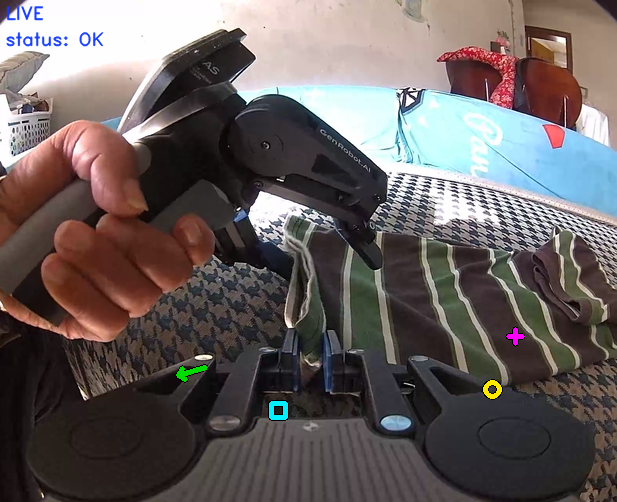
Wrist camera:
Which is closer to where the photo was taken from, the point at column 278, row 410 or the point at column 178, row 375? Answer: The point at column 178, row 375.
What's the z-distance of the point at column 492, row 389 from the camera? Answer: 60 millimeters.
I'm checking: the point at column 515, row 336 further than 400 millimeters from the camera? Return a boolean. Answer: False
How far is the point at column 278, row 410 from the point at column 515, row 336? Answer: 179 millimeters.
